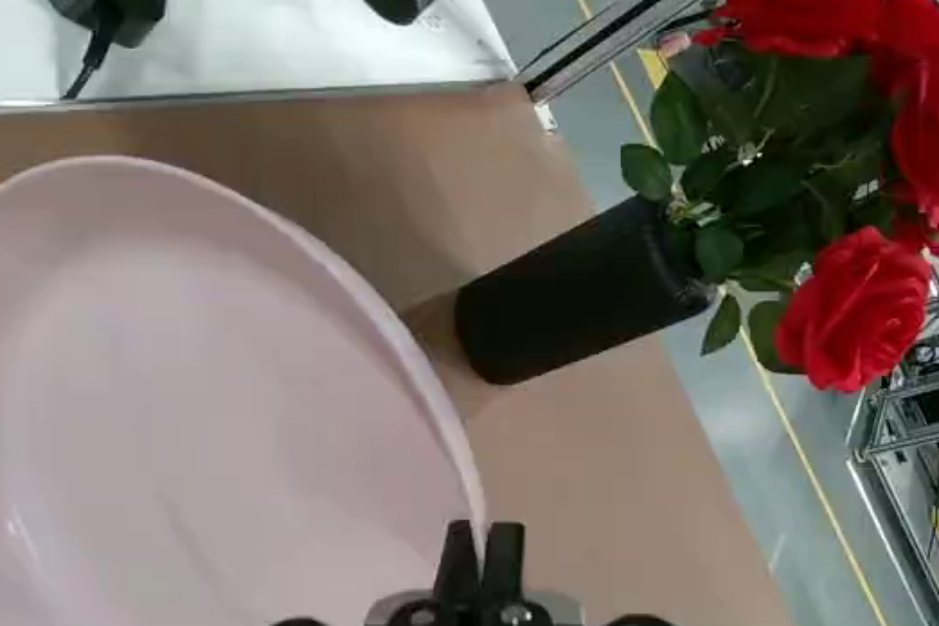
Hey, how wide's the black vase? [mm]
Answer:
89 mm
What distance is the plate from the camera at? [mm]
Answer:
188 mm
